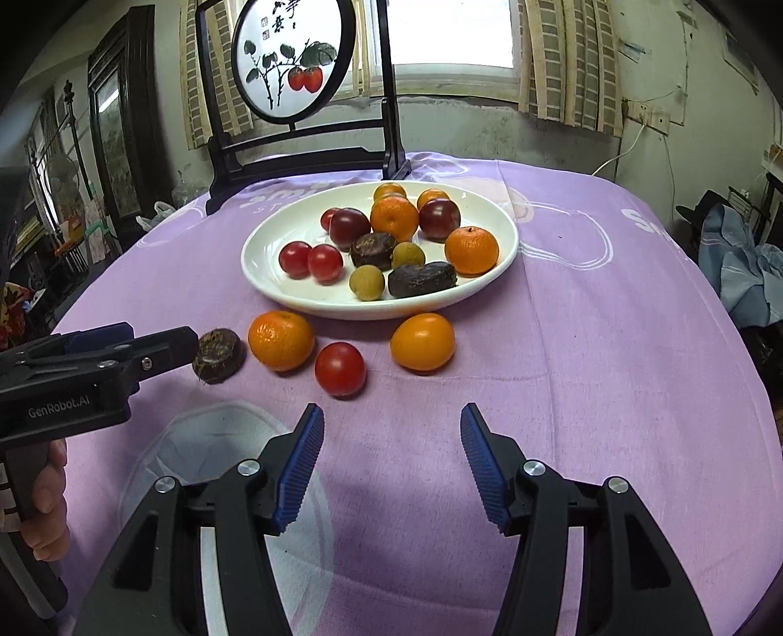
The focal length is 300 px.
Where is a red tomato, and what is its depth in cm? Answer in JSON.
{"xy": [341, 370], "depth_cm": 16.5}
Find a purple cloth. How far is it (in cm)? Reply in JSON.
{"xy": [602, 352], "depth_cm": 17.8}
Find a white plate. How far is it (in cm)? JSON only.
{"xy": [297, 221], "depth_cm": 32.0}
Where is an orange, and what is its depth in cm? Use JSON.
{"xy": [281, 338], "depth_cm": 17.2}
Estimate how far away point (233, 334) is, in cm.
19.7
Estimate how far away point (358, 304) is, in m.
0.177
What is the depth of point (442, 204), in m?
0.266
